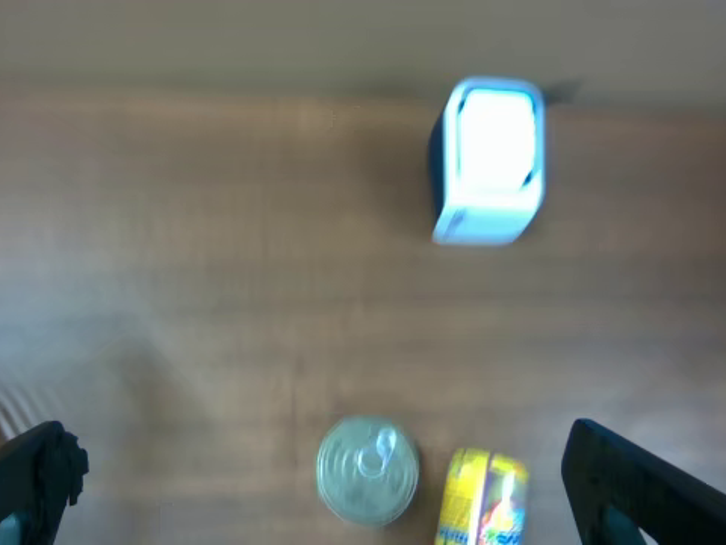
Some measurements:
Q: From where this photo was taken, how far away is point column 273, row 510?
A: 36.7 centimeters
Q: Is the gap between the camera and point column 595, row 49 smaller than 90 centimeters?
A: yep
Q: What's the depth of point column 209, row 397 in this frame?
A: 38.8 centimeters
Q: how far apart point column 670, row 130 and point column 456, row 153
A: 33.0 centimeters
